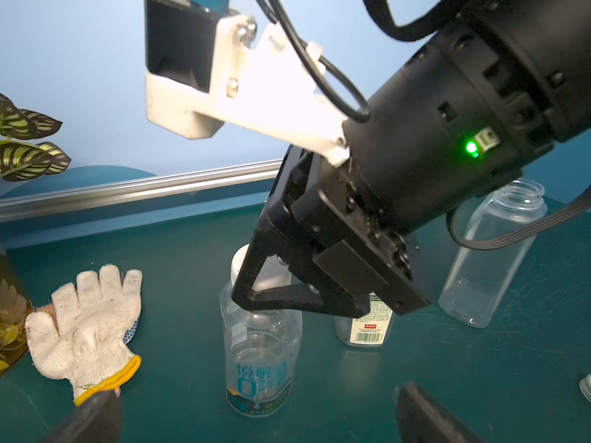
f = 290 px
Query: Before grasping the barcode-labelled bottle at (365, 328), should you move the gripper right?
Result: yes
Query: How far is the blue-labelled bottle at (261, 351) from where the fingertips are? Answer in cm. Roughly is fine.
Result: I'd put it at 11 cm.
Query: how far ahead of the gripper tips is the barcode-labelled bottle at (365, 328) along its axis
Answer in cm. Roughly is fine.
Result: 17 cm in the pointing direction.
